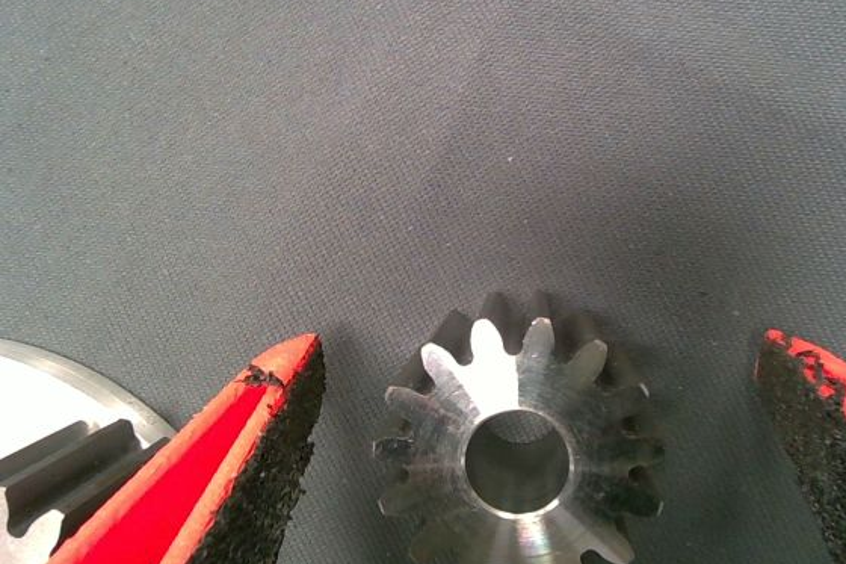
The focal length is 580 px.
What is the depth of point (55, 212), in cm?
10.8
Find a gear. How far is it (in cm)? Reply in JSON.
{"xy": [521, 457], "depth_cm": 9.6}
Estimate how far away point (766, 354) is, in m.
0.099
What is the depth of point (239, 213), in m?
0.107
